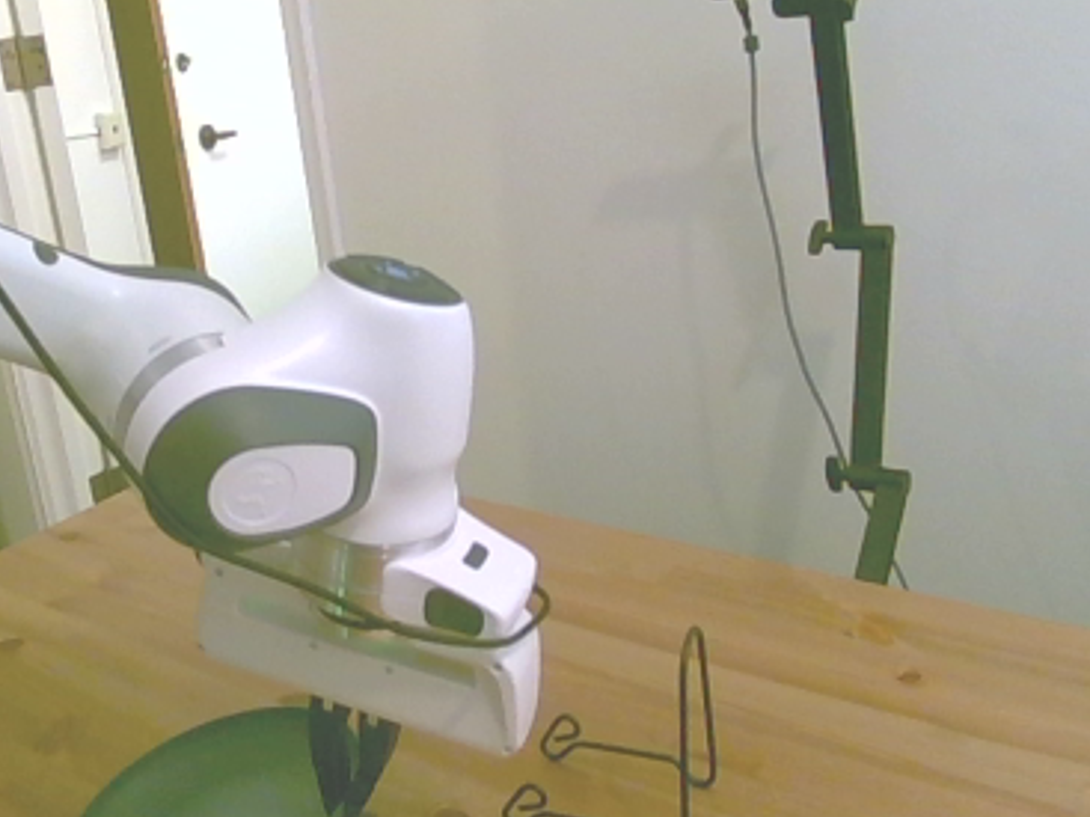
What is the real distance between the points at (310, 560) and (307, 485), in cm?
8.7
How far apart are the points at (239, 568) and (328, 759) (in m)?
0.128
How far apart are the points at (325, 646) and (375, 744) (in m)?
0.068
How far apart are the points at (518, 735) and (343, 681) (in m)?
0.100
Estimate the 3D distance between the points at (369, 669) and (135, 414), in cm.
20.8
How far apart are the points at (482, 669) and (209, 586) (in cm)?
16.0
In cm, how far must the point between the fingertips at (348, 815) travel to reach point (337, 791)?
2.8
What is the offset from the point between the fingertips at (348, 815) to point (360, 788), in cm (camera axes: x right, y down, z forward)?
0.8, -2.6, -2.5
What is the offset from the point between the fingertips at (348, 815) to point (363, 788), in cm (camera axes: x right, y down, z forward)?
0.9, -2.6, -2.6
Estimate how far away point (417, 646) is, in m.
0.611
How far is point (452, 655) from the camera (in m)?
0.604
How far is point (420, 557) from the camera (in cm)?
57.8
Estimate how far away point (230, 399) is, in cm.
50.0
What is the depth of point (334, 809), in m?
0.675
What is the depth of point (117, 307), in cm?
58.4
